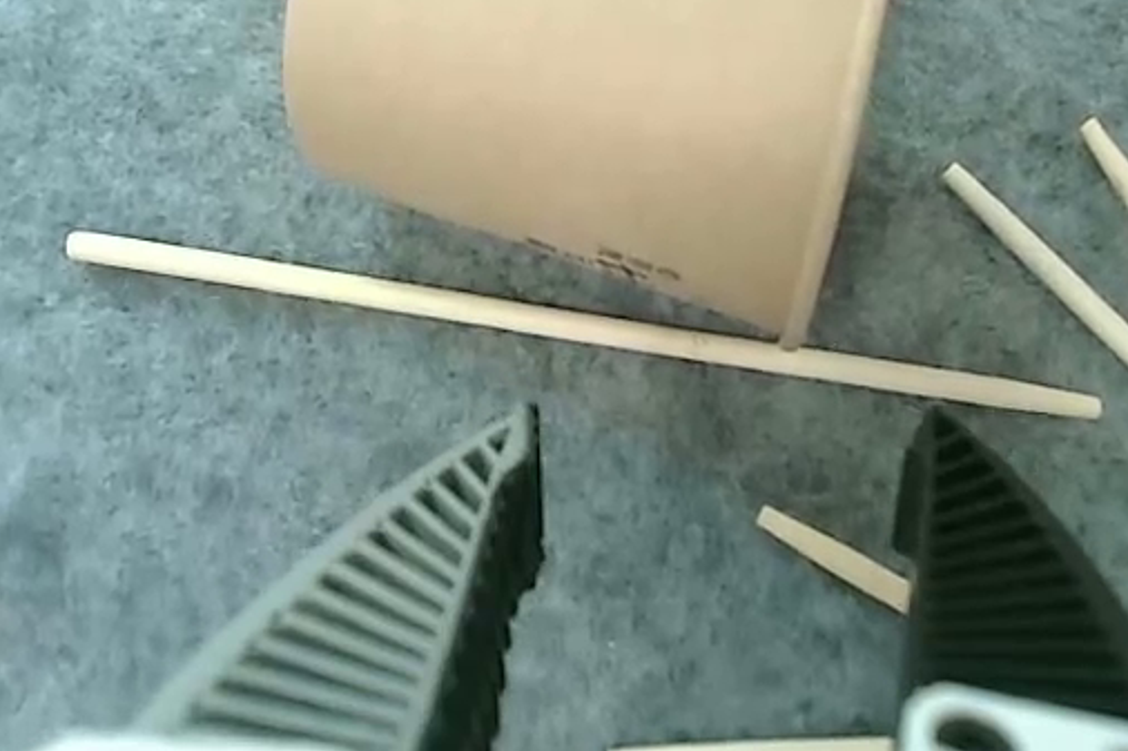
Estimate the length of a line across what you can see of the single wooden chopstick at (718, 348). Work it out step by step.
Real size ≈ 18.5 cm
Edges: (65, 244), (1100, 409)
Size in the image = √((1100 - 65)² + (409 - 244)²) = 1048 px
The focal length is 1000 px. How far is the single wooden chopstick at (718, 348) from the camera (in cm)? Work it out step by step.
Depth = focal length × real size / size in the image = 1000 × 18.5 / 1048 = 17.7 cm
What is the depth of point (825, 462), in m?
0.176
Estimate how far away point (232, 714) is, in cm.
7.9
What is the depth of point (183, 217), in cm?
18.4
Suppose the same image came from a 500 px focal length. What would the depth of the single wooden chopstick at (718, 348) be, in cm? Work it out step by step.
Depth = focal length × real size / size in the image = 500 × 18.5 / 1048 = 8.8 cm
